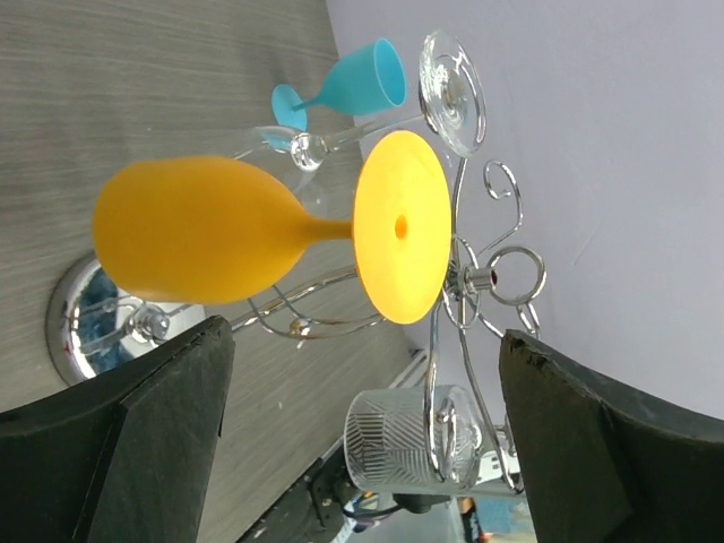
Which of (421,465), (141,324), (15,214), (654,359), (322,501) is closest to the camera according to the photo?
(421,465)

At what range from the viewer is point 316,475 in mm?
639

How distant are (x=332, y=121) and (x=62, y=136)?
0.443m

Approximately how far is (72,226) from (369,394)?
29.3 cm

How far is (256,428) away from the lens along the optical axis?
567 mm

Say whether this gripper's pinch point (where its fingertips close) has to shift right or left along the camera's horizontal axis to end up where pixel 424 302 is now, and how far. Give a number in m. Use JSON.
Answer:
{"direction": "right", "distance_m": 0.025}

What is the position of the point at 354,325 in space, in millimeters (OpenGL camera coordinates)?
(-11, -85, -771)

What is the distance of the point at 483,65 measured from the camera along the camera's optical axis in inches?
29.93

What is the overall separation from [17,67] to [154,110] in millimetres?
124

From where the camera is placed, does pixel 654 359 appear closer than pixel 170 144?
No

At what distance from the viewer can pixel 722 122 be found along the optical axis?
0.641 m

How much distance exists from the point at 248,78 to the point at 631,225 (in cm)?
59.2

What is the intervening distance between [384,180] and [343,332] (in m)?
0.578

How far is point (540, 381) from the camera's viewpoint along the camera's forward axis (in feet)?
0.362

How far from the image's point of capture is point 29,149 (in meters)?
0.401

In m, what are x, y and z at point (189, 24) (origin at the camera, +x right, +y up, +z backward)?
(-0.198, 0.284, -0.565)

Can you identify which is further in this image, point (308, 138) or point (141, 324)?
point (141, 324)

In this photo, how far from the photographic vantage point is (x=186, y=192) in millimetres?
232

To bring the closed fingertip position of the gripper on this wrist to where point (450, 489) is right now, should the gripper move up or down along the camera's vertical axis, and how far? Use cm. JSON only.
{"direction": "down", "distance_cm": 12.4}

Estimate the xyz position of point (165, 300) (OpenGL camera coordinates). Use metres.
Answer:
(-0.105, -0.016, -0.266)

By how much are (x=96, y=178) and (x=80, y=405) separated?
42.7cm

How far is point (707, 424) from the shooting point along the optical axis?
7.3cm

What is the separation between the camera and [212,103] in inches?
22.73

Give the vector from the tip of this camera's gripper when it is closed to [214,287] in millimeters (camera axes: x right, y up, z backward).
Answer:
(-74, 11, -93)

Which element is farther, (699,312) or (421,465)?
(699,312)

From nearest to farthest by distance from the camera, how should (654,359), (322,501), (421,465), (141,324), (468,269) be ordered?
1. (468,269)
2. (421,465)
3. (141,324)
4. (322,501)
5. (654,359)

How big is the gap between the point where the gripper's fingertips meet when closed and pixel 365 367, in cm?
65.1
